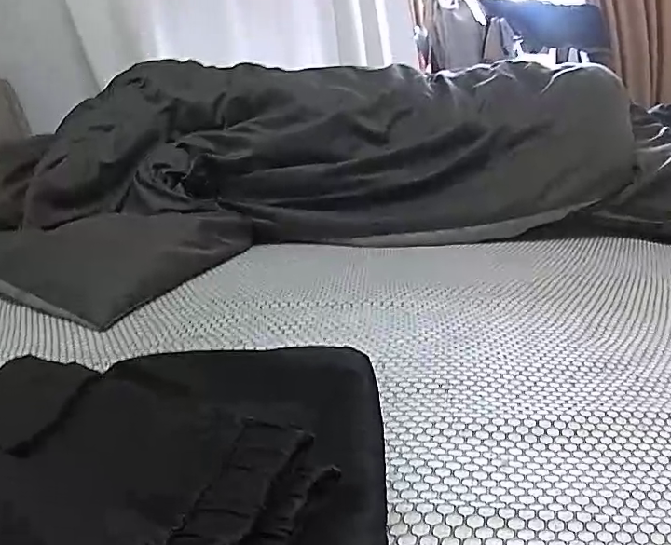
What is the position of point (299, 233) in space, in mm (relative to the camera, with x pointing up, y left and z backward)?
(81, 72, -1195)

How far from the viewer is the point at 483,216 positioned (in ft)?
4.103

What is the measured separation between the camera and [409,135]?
4.184ft

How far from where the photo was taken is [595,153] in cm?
131.7

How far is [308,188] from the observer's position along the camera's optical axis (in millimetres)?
1214

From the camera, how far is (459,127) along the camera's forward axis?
128.7 cm

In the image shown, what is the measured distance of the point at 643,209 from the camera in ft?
4.319

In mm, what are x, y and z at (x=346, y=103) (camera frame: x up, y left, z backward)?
(389, -39, -1281)

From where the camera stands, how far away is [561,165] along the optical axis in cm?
130.8

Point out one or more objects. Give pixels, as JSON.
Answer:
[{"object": "pants", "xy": [144, 525]}]

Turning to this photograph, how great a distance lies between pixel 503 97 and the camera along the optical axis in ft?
4.408
